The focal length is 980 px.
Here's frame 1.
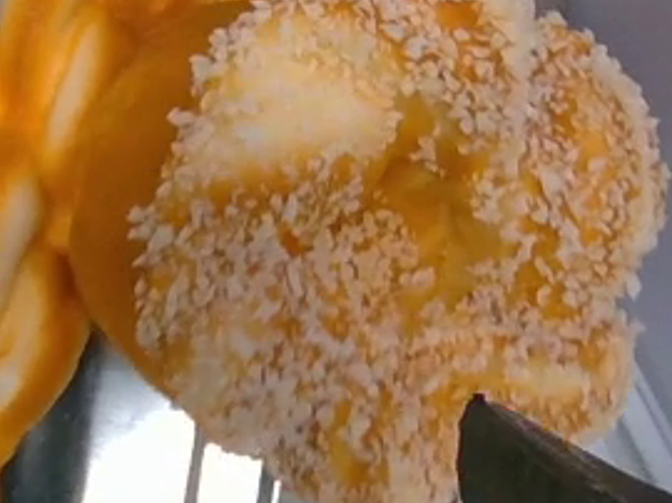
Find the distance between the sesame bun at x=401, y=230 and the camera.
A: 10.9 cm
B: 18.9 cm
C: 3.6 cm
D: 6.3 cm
B: 18.9 cm
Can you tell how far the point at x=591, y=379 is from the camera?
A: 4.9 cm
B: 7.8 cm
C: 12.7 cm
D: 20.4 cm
D: 20.4 cm
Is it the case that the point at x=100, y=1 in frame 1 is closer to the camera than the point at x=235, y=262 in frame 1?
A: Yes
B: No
B: No
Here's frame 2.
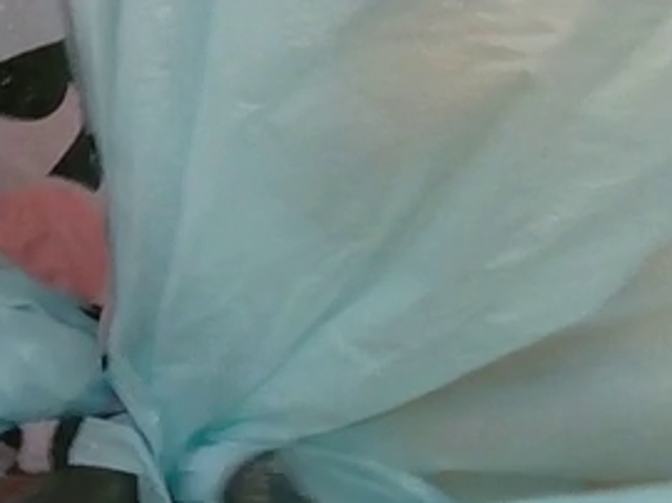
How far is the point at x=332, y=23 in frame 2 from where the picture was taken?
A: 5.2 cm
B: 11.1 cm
B: 11.1 cm
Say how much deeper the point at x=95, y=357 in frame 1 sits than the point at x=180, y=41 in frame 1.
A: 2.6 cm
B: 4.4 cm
B: 4.4 cm
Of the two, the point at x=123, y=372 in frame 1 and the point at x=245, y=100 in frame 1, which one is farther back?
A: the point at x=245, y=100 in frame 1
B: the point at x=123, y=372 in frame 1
B: the point at x=123, y=372 in frame 1
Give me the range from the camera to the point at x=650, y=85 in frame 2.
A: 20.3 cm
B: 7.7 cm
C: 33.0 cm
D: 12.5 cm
D: 12.5 cm
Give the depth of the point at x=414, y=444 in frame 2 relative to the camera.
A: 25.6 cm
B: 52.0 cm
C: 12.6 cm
C: 12.6 cm
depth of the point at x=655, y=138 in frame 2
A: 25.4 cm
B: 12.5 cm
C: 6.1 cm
B: 12.5 cm
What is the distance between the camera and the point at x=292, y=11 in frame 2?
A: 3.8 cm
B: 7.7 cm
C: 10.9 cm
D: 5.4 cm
C: 10.9 cm
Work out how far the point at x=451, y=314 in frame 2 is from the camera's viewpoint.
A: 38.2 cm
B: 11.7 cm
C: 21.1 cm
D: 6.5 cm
B: 11.7 cm
